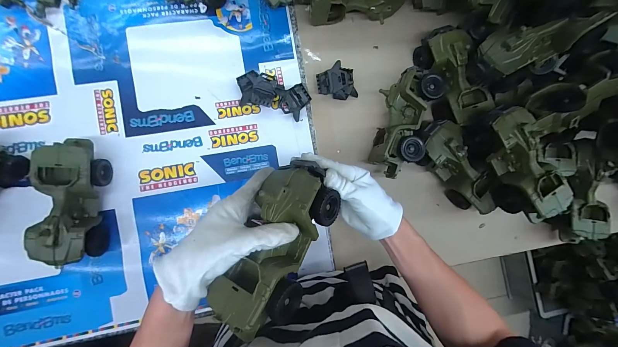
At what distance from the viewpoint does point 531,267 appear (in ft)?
3.660

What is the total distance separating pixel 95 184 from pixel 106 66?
210 millimetres

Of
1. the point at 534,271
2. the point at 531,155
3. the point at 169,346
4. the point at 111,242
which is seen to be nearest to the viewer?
the point at 169,346

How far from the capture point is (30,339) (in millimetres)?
455

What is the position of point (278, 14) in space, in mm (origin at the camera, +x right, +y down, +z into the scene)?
(-57, -300, 524)

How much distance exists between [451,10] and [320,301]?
564 mm

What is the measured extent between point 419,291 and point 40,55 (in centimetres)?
70.4

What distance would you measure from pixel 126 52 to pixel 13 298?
44.9cm

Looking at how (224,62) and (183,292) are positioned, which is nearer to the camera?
(183,292)

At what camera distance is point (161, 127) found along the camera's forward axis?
49.3 centimetres

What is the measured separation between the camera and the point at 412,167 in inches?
21.51

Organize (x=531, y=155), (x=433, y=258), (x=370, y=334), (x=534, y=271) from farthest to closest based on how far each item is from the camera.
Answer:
(x=534, y=271), (x=531, y=155), (x=433, y=258), (x=370, y=334)

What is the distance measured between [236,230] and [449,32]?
48.9cm

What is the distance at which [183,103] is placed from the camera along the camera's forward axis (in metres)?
0.500

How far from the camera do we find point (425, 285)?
13.39 inches

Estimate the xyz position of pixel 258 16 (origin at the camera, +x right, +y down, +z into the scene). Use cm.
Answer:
(-9.3, -29.4, 51.9)

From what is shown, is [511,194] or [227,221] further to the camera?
[511,194]

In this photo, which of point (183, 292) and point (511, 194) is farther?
point (511, 194)

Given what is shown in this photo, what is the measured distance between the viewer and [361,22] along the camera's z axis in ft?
1.771

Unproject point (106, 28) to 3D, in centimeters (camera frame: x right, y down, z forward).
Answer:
(-35.5, -25.5, 48.8)

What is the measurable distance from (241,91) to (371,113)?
245mm

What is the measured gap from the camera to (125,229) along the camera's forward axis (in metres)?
0.478

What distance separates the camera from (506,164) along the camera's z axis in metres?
0.458
